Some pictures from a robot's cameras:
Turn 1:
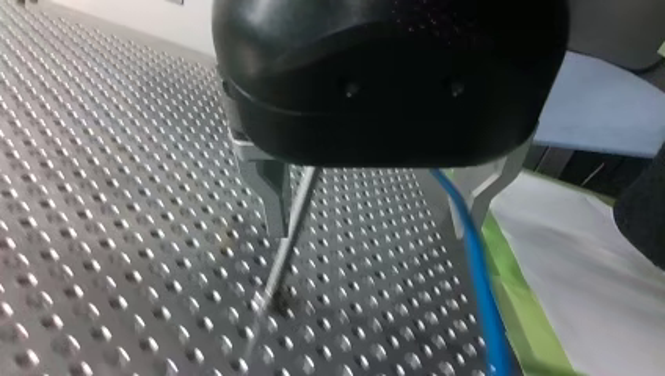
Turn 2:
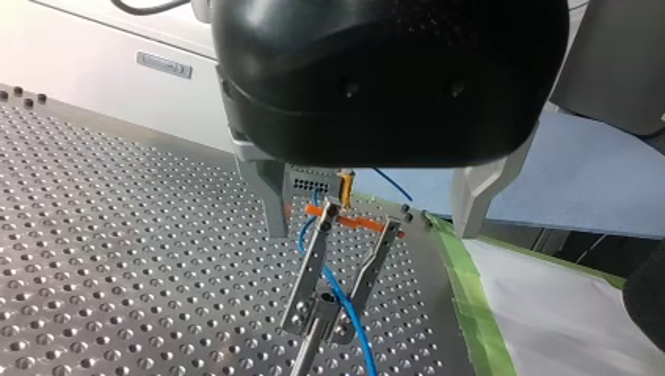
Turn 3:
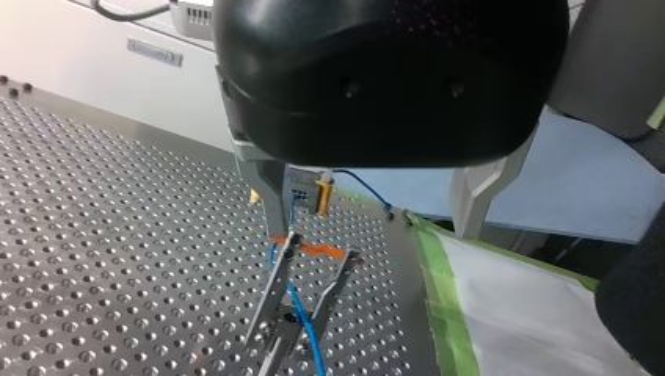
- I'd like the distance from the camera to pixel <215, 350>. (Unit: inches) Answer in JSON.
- {"value_in": 13.4}
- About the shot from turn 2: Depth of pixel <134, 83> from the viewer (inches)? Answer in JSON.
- {"value_in": 41.3}
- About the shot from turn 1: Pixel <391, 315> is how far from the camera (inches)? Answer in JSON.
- {"value_in": 11.2}
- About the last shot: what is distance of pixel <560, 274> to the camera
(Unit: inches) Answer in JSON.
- {"value_in": 28.1}
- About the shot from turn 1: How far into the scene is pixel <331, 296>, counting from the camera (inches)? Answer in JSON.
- {"value_in": 11.0}
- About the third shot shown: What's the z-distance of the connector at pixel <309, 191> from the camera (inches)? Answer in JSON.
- {"value_in": 14.7}
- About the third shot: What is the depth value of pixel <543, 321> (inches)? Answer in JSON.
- {"value_in": 22.6}
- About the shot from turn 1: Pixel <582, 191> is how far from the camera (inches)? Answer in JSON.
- {"value_in": 28.3}
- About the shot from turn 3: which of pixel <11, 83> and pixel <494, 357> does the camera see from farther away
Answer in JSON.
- {"value": "pixel <11, 83>"}
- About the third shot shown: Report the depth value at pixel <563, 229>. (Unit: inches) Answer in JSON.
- {"value_in": 28.2}
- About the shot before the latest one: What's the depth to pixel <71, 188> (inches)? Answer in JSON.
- {"value_in": 17.5}
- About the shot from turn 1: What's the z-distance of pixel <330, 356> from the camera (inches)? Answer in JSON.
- {"value_in": 9.4}
